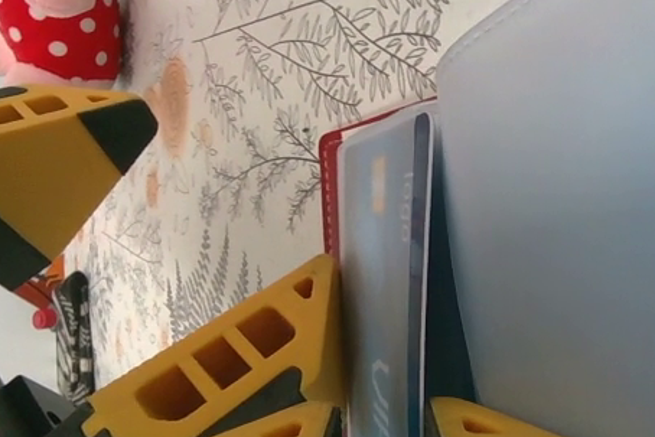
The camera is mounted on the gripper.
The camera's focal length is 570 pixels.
Could you check if the credit card at (387,160) is to the left or right of the card holder at (644,186) in this image?
Options: left | right
left
The card holder at (644,186) stays put; to reach it, must the credit card at (387,160) move farther from the camera or closer to it?
Options: farther | closer
closer
